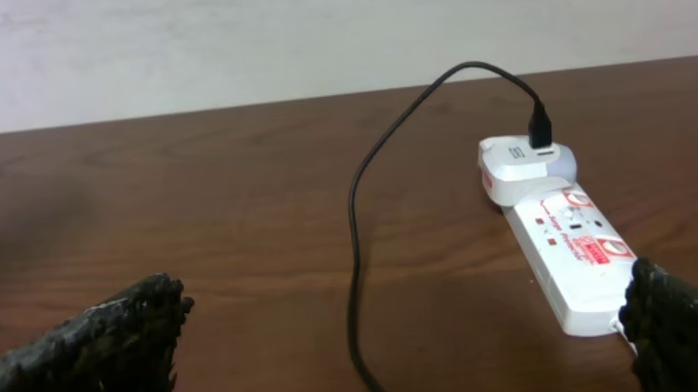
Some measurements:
In this image, is the rounded white adapter at [523, 167] less than 360 mm from the tips of the fingers? Write 1 for yes and 0 for no. Answer: 1
